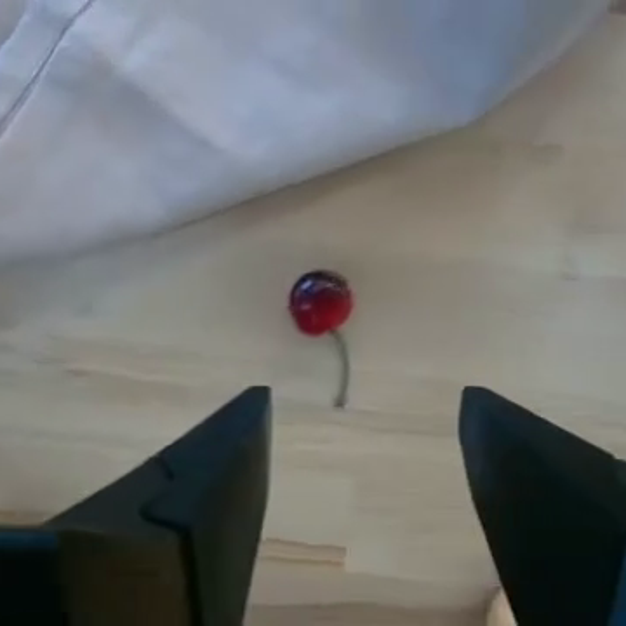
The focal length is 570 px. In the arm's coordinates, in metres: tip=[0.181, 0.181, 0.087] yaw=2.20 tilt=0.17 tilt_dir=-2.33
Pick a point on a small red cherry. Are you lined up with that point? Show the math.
Small red cherry: pixel (319, 303)
Where the gripper would land: (363, 317)
Error right in the image ≈ -0.016 m
Error up in the image ≈ 0.008 m
Image right, in the arm's axes = (cos(yaw), sin(yaw)) = (cos(2.20), sin(2.20)) = (-0.589, 0.808)
Image up, in the arm's axes = (-sin(yaw), cos(yaw)) = (-0.808, -0.589)
Move = error right × image right + error up × image up = -0.016 × (-0.589, 0.808) + 0.008 × (-0.808, -0.589) = (0.003, -0.018) m
Goal = tip + move = (0.181, 0.181) + (0.003, -0.018) = (0.184, 0.163) m
Distance to move = √(0.003² + (-0.018)²) = 0.018 m
Lined up (within 0.02 m)? 0.018 < 0.02, so yes
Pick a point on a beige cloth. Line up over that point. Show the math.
Beige cloth: pixel (145, 110)
Where the gripper would land: (363, 317)
Error right in the image ≈ -0.071 m
Error up in the image ≈ 0.072 m
Image right, in the arm's axes = (cos(yaw), sin(yaw)) = (cos(2.20), sin(2.20)) = (-0.589, 0.808)
Image up, in the arm's axes = (-sin(yaw), cos(yaw)) = (-0.808, -0.589)
Move = error right × image right + error up × image up = -0.071 × (-0.589, 0.808) + 0.072 × (-0.808, -0.589) = (-0.016, -0.100) m
Goal = tip + move = (0.181, 0.181) + (-0.016, -0.100) = (0.165, 0.081) m
Distance to move = √((-0.016)² + (-0.100)²) = 0.101 m
Lined up before the move (within 0.02 m)? 0.101 ≥ 0.02, so no
